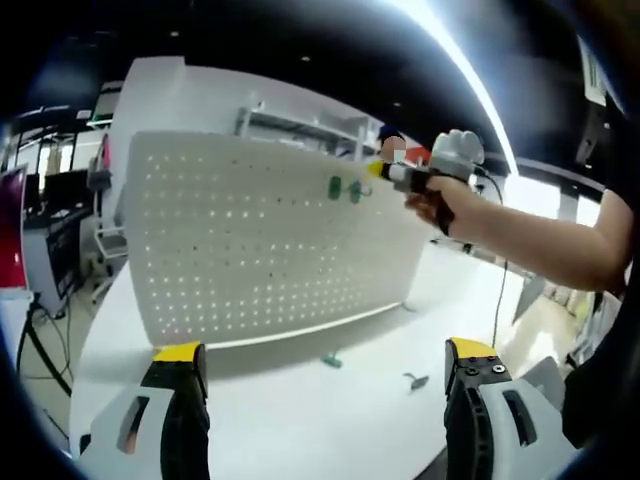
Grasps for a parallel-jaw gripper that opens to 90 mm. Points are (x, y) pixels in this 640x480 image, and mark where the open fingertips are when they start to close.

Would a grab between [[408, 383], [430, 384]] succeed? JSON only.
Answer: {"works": false, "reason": "slips"}

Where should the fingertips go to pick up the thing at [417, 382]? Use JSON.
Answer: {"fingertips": [[413, 375], [426, 392]]}

